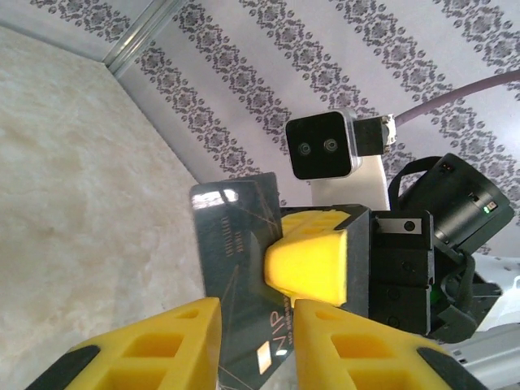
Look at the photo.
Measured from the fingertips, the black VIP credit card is 0.038 meters away.
